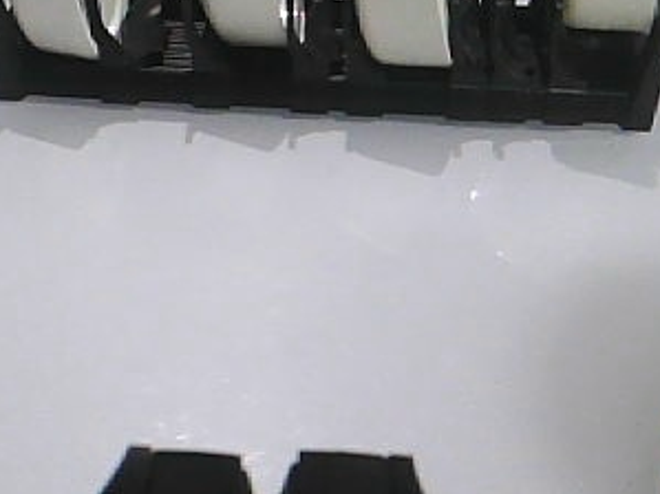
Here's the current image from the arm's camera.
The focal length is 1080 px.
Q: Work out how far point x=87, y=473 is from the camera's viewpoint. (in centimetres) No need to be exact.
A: 45 cm.
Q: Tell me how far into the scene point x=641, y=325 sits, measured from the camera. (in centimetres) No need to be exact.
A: 54 cm.
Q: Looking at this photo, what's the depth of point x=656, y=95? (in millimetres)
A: 648 mm.
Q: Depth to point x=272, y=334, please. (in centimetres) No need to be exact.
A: 52 cm.
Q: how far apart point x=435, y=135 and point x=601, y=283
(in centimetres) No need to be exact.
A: 15 cm.
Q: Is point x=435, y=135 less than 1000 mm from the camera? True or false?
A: True.
